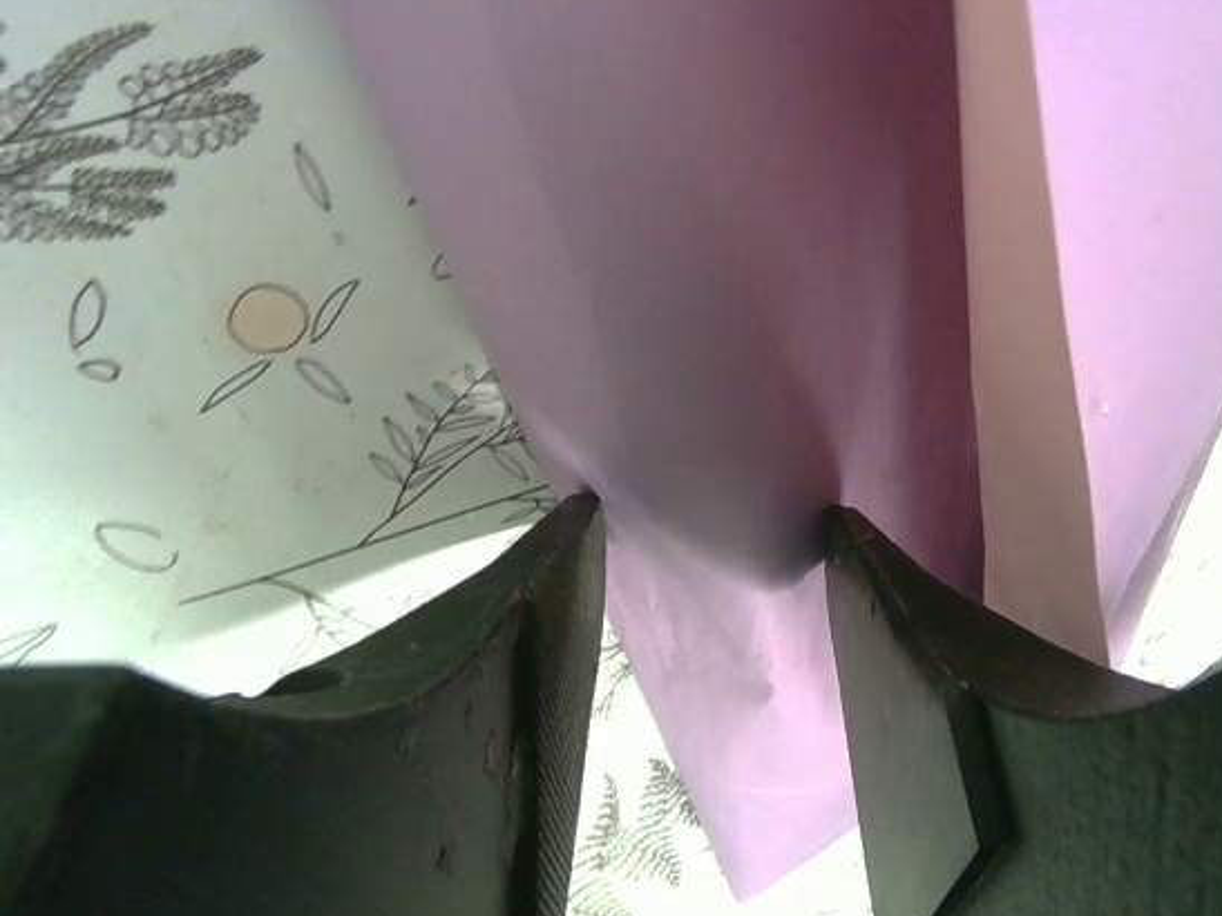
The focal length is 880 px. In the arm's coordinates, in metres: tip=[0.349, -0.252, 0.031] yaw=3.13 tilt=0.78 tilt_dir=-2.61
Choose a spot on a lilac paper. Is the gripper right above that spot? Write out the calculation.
Lilac paper: pixel (662, 88)
Going straight down, the gripper lands at: (668, 486)
Error right in the picture ≈ 0.000 m
Error up in the picture ≈ 0.069 m
Picture right, in the arm's axes = (cos(yaw), sin(yaw)) = (cos(3.13), sin(3.13)) = (-1.000, 0.012)
Picture up, in the arm's axes = (-sin(yaw), cos(yaw)) = (-0.012, -1.000)
Move = error right * picture right + error up * picture up = 0.000 * (-1.000, 0.012) + 0.069 * (-0.012, -1.000) = (-0.001, -0.069) m
New position = tip + move = (0.349, -0.252) + (-0.001, -0.069) = (0.348, -0.321) m
Distance to move = sqrt((-0.001)^2 + (-0.069)^2) = 0.069 m
Lined up (within 0.02 m)? 0.069 >= 0.02, so no
